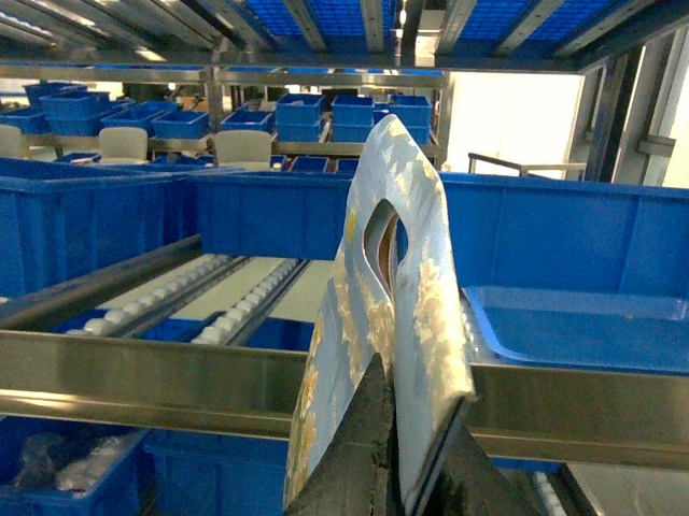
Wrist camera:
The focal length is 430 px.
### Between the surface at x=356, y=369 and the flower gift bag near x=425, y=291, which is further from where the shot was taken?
the surface at x=356, y=369

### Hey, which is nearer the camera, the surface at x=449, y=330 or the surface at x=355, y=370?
the surface at x=449, y=330

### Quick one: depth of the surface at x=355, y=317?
0.130 meters

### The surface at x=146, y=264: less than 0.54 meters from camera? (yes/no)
no

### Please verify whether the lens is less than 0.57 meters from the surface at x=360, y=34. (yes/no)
no

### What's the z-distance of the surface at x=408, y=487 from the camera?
0.070 meters

